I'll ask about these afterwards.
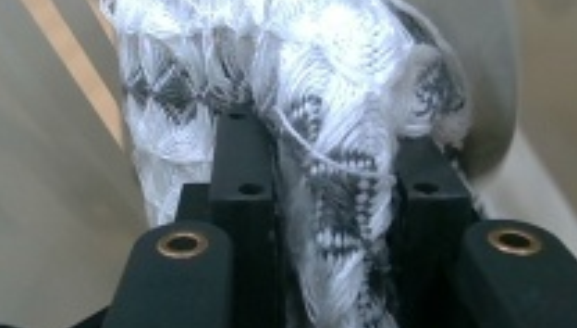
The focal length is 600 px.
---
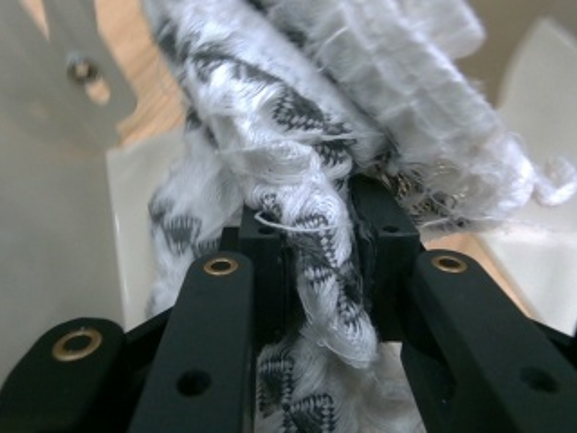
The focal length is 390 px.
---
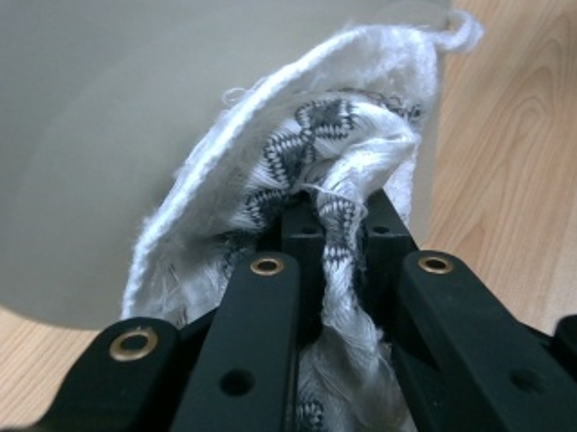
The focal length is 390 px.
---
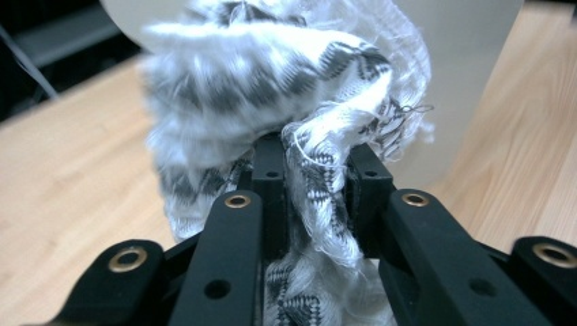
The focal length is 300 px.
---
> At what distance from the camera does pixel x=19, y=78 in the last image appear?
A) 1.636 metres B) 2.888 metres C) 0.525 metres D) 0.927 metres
A
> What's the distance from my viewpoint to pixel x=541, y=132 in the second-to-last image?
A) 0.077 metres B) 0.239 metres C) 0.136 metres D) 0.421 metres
B
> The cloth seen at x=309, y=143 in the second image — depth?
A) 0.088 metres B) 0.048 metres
A
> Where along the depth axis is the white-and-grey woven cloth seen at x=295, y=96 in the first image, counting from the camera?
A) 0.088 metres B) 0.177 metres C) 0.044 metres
A
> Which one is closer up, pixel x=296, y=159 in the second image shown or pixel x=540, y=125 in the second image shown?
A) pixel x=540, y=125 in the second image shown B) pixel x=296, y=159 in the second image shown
B
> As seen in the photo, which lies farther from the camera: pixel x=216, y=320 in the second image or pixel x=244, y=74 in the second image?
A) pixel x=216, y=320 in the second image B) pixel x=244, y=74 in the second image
B
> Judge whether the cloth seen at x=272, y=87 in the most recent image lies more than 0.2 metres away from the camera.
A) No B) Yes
A
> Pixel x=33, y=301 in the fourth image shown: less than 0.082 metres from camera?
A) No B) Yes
A
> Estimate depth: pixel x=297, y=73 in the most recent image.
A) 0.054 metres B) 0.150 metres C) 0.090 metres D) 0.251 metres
C
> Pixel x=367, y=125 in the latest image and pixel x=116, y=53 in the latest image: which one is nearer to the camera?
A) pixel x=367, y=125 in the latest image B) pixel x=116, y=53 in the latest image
A
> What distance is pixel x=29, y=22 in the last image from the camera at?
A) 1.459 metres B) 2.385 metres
A
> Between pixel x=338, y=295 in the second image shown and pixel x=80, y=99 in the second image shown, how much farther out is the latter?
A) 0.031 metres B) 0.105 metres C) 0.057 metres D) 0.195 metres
B
